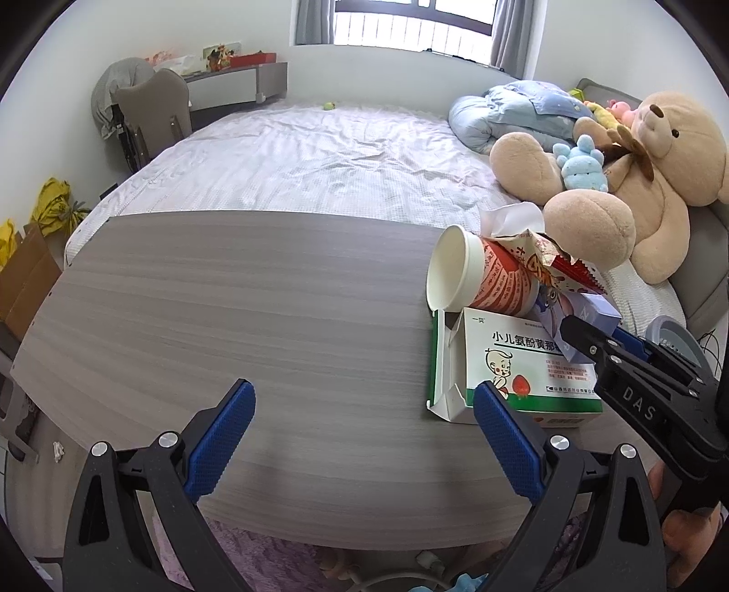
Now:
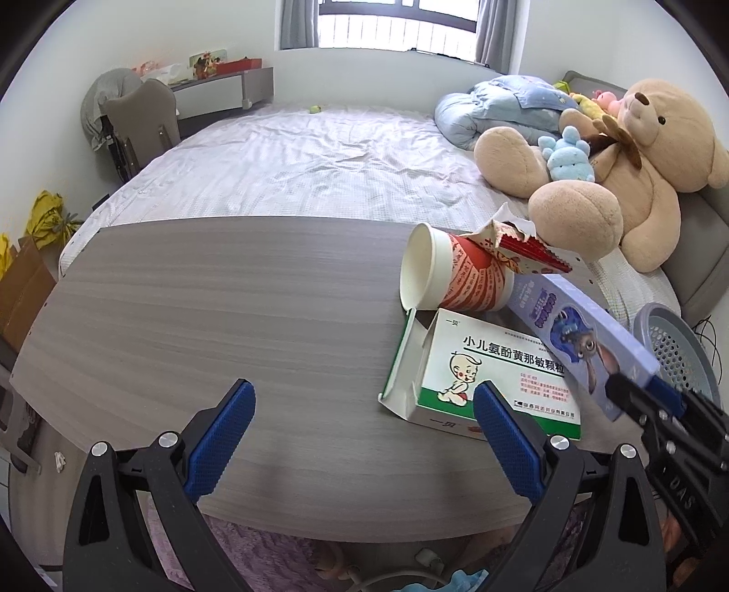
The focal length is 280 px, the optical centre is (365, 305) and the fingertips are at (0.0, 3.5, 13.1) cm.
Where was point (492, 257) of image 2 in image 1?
[519, 263]
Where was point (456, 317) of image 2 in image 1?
[485, 318]
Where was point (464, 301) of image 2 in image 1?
[494, 303]
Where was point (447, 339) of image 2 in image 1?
[478, 337]
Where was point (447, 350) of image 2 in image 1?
[481, 348]
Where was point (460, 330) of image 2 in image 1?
[488, 327]
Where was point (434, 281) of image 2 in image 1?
[467, 282]
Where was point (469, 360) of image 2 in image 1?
[502, 355]
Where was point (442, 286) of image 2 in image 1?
[473, 287]
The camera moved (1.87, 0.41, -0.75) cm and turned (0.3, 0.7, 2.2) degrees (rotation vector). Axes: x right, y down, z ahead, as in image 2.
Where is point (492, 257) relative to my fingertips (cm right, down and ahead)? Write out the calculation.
Match in image 1: (519, 263)
Lens distortion: too large to triangulate
Depth ≈ 19.9 cm
Right of the camera ≈ 9.9 cm
Down from the camera ≈ -3.7 cm
From the fingertips = (right, down, depth) - fingertips = (9.9, -3.7, 19.9) - (0.0, 3.5, 13.1) = (9.9, -7.2, 6.8) cm
Between the fingers? no
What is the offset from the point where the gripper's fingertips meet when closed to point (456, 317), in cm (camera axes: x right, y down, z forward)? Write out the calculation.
Match in image 1: (485, 318)
Lens distortion: too large to triangulate
Depth ≈ 19.3 cm
Right of the camera ≈ 6.5 cm
Down from the camera ≈ 0.9 cm
From the fingertips = (right, down, depth) - fingertips = (6.5, 0.9, 19.3) - (0.0, 3.5, 13.1) = (6.5, -2.6, 6.2) cm
Between the fingers? no
